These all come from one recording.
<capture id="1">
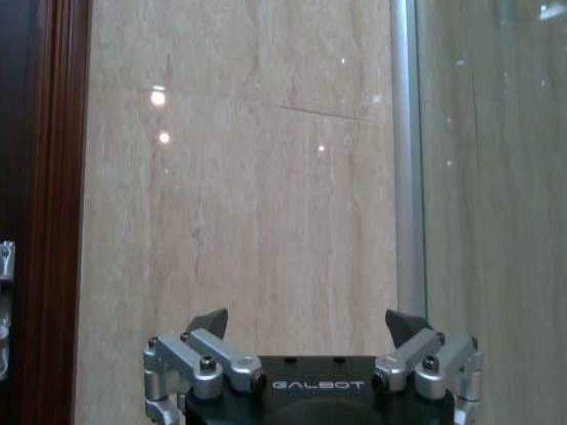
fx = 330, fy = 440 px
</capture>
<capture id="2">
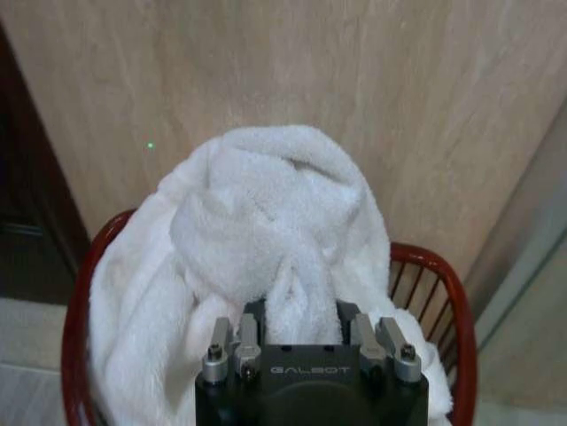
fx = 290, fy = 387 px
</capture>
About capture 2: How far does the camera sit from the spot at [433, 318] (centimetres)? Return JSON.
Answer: {"result_cm": 36.1}
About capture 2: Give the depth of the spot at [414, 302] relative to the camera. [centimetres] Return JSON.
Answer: {"result_cm": 35.7}
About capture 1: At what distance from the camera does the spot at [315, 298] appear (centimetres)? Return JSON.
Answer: {"result_cm": 55.7}
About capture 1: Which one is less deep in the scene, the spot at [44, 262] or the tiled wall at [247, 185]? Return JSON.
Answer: {"result": "spot at [44, 262]"}
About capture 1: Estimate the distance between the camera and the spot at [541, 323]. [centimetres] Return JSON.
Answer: {"result_cm": 72.7}
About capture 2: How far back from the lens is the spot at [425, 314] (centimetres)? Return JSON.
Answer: {"result_cm": 36.1}
